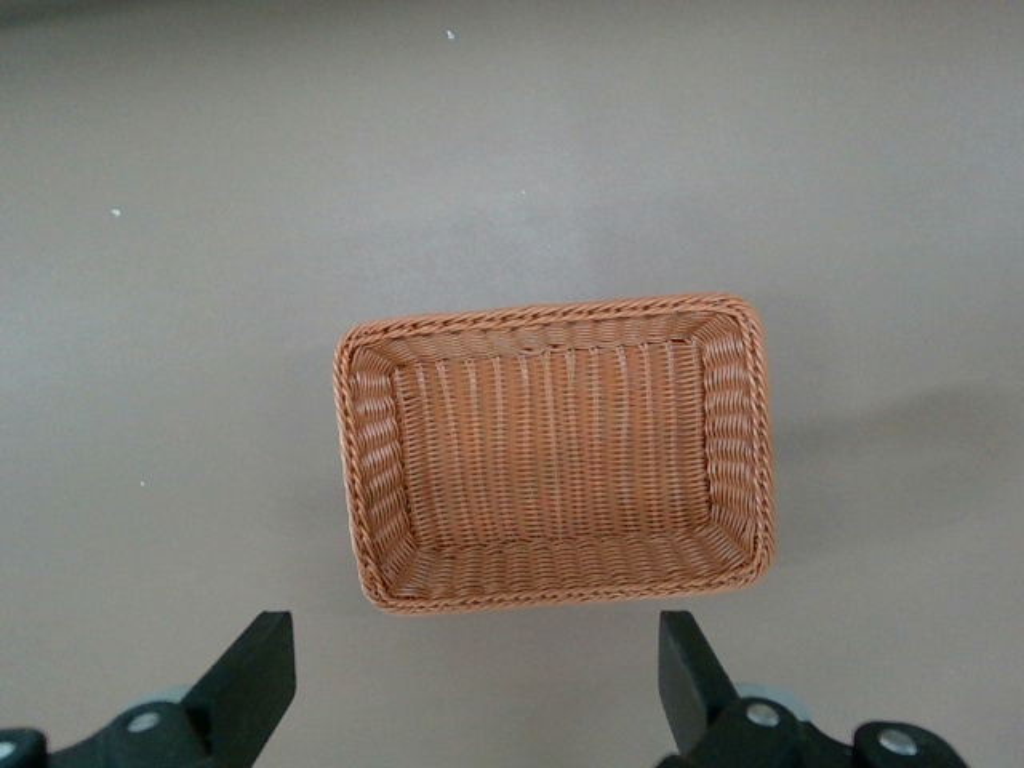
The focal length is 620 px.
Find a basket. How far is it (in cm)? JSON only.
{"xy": [560, 452], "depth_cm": 55.9}
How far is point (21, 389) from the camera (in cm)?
56.4
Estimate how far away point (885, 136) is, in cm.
53.3
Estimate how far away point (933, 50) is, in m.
0.525
